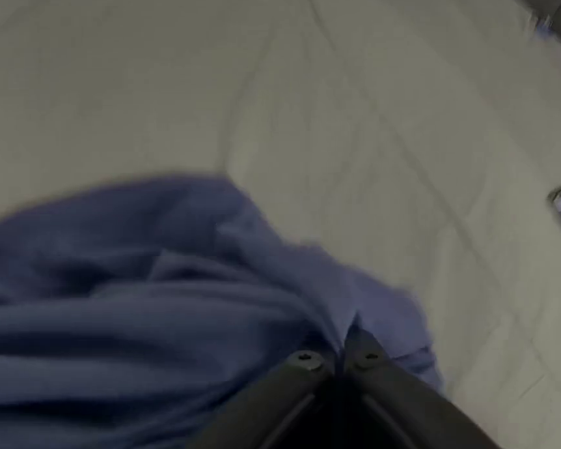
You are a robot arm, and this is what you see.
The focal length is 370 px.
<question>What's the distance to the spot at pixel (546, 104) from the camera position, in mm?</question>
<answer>around 308 millimeters</answer>
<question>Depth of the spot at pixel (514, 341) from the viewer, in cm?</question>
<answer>around 19.1 centimeters</answer>
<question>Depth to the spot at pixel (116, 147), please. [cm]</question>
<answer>around 21.5 centimeters</answer>
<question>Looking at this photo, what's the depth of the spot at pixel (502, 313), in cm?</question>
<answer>around 19.8 centimeters</answer>
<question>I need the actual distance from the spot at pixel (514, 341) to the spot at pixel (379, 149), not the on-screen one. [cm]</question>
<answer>around 15.6 centimeters</answer>
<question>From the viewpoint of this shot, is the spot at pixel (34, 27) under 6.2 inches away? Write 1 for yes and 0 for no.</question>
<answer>0</answer>
